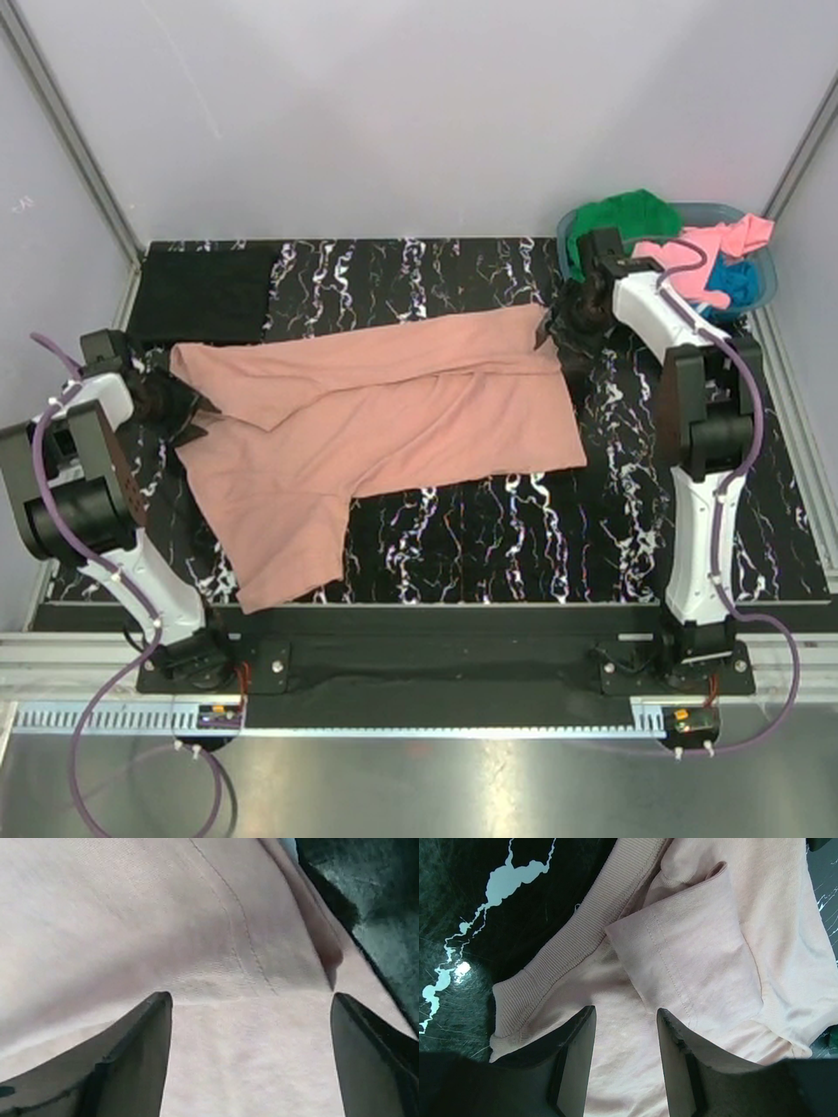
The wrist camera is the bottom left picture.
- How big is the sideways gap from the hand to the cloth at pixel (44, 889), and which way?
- left: 8.7 cm
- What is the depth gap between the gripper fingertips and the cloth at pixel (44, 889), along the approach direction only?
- 6.5 cm
